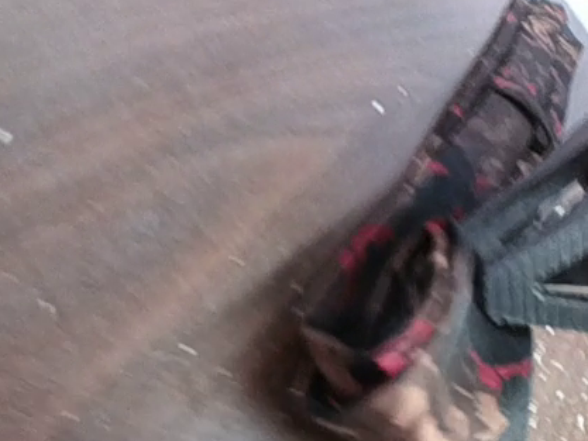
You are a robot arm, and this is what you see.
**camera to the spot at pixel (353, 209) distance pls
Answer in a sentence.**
In this image, the depth of the spot at pixel (353, 209) is roughly 15.0 centimeters.

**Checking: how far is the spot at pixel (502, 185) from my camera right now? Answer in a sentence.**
The spot at pixel (502, 185) sits 18.3 centimeters from the camera.

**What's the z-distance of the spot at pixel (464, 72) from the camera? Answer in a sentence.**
Along the camera's viewing axis, the spot at pixel (464, 72) is 22.9 centimeters out.

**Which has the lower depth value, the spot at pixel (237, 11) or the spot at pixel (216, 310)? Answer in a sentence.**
Of the spot at pixel (237, 11) and the spot at pixel (216, 310), the one in front from the camera's view is the spot at pixel (216, 310).

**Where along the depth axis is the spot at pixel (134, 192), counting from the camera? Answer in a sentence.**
The camera is separated from the spot at pixel (134, 192) by 11.6 centimeters.

